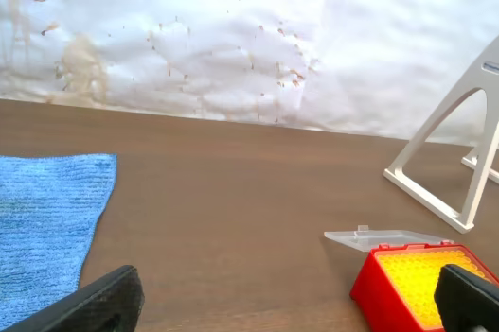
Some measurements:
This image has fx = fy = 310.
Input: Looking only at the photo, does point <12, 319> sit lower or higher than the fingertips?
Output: Lower.
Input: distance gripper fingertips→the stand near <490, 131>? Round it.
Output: About 43 cm.
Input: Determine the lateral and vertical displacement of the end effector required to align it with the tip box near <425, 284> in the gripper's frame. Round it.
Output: Right 12 cm, down 14 cm.
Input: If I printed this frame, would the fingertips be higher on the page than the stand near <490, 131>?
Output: No.
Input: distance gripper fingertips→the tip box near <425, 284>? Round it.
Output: About 23 cm.
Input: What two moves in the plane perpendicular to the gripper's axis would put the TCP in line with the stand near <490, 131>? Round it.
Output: Right 26 cm, down 6 cm.
